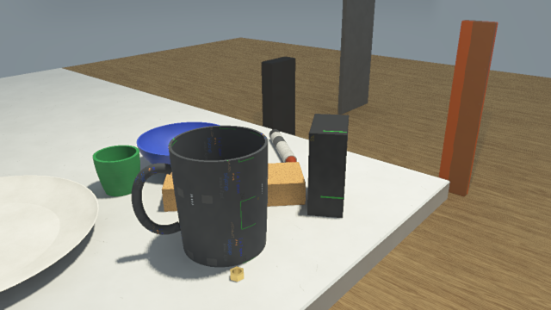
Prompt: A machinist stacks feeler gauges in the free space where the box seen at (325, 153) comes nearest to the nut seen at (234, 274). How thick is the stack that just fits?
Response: About 12.7 cm.

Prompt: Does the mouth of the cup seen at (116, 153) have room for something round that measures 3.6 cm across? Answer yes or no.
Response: Yes.

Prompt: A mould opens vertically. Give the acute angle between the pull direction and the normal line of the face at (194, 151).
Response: About 89 degrees.

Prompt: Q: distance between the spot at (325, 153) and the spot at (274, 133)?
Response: About 24.8 cm.

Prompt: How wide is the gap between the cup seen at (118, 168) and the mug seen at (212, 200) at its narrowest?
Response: About 12.0 cm.

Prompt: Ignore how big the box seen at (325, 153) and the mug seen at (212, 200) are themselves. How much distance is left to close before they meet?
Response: About 5.8 cm.

